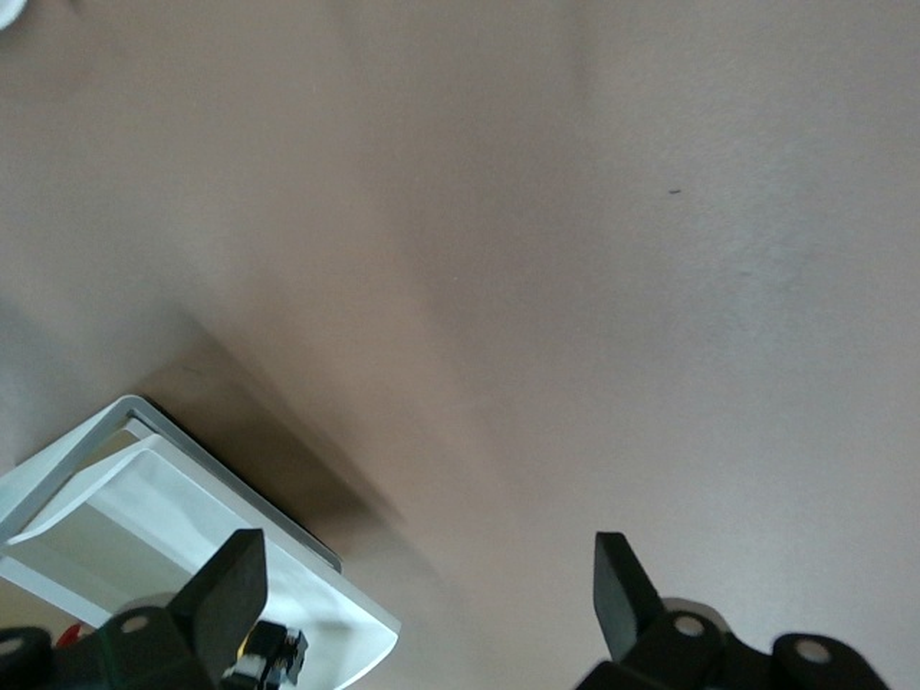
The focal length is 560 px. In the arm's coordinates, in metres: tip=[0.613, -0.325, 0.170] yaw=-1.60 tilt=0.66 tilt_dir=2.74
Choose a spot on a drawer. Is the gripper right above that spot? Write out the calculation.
Drawer: at (130, 503)
Spot straight below the gripper: (531, 261)
Error right in the image ≈ -0.326 m
Error up in the image ≈ -0.250 m
Image right, in the arm's axes = (cos(yaw), sin(yaw)) = (cos(-1.60), sin(-1.60)) = (-0.029, -1.000)
Image up, in the arm's axes = (-sin(yaw), cos(yaw)) = (1.000, -0.029)
Move = error right × image right + error up × image up = -0.326 × (-0.029, -1.000) + (-0.250) × (1.000, -0.029) = (-0.241, 0.333) m
New position = tip + move = (0.613, -0.325) + (-0.241, 0.333) = (0.372, 0.008) m
Distance to move = √((-0.241)² + 0.333²) = 0.411 m
Lined up (within 0.02 m)? 0.411 ≥ 0.02, so no
